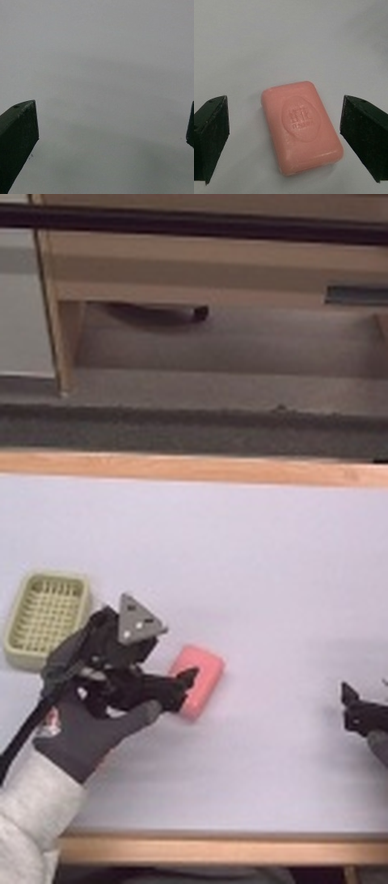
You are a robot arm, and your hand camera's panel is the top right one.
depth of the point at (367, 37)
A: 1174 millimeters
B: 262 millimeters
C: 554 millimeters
B
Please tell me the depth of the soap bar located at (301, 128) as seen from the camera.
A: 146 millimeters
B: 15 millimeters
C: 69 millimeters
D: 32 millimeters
A
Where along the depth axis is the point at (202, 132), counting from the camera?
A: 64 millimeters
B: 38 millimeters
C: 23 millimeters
A
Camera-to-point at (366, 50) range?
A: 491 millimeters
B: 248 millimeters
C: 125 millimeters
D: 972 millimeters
B
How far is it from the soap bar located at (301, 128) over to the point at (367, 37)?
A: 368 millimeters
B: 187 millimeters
B
